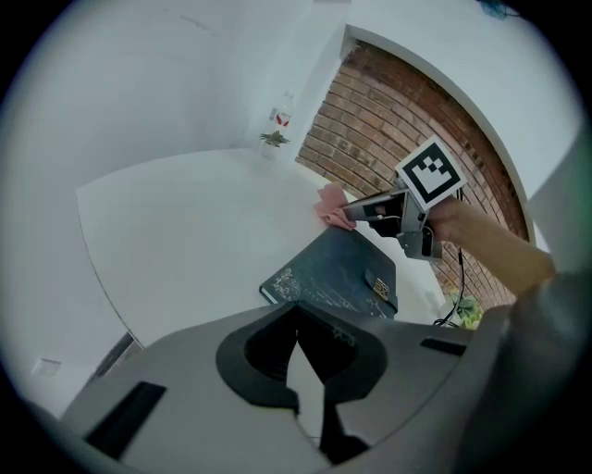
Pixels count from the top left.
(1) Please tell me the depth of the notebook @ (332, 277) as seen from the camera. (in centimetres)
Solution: ~14.2 cm
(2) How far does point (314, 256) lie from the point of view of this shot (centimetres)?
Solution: ~15.3 cm
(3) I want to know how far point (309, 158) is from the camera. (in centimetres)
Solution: ~67.5 cm
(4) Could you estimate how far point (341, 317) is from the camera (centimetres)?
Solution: ~7.2 cm
